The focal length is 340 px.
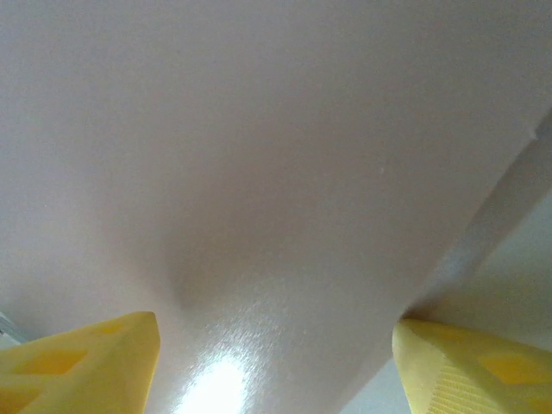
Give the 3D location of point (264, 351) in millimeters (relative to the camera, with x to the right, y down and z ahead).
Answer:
(-4, 55, 128)

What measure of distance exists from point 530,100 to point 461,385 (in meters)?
0.051

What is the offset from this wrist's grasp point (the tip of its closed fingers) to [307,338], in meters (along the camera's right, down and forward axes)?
(0.009, 0.009, 0.015)

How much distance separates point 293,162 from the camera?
74mm

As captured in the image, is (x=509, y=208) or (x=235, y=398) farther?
(x=235, y=398)

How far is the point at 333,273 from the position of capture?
0.087 m

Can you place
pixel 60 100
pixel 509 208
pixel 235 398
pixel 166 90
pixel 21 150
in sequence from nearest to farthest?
1. pixel 509 208
2. pixel 166 90
3. pixel 60 100
4. pixel 21 150
5. pixel 235 398

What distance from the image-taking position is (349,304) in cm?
9.0

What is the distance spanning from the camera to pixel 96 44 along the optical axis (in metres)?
0.082

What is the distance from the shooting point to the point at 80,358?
0.071 meters

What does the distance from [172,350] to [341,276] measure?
12.4 cm

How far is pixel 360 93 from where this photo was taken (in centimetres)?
5.9

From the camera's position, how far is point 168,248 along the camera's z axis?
120mm

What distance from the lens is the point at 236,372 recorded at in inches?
5.94

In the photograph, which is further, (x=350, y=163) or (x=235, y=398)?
(x=235, y=398)

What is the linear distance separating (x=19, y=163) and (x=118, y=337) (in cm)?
10.6

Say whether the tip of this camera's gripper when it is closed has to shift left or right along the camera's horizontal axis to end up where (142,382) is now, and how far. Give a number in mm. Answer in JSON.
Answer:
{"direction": "left", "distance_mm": 34}

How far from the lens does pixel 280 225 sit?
86mm

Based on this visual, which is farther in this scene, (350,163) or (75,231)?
(75,231)

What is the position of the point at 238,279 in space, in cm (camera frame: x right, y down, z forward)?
(-1.2, 2.3, 10.9)

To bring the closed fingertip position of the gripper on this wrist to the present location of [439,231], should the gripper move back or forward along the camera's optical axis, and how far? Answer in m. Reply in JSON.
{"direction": "back", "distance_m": 0.026}

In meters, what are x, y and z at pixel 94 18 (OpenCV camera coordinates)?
(-0.042, -0.044, 0.078)

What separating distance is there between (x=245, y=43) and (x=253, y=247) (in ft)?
0.177

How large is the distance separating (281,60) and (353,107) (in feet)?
0.052

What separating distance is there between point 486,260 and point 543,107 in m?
0.031

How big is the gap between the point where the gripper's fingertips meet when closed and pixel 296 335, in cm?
2.1

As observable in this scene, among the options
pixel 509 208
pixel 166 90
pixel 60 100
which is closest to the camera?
pixel 509 208
